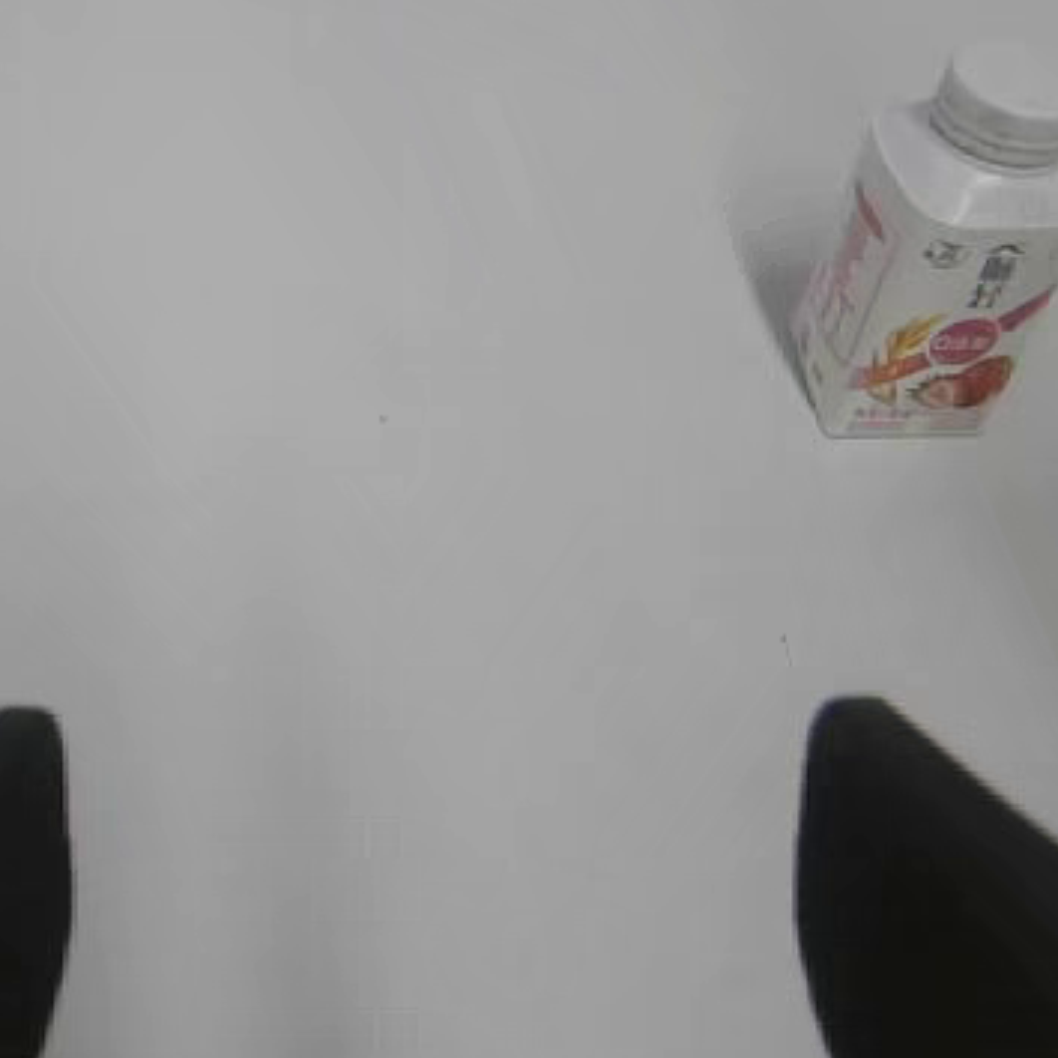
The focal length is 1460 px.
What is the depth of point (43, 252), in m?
0.461
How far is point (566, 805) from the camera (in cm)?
34.3
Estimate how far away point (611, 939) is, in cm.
32.2
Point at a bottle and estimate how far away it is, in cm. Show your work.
Location: (939, 282)
Edges: (877, 439), (1027, 45)
Span in pixels = sqrt((1027 - 877)^2 + (439 - 45)^2) = 422 px
Real span: about 11.4 cm
Distance from the camera = focal length * real span / span in pixels = 1460 * 11.4 / 422 = 39.4 cm
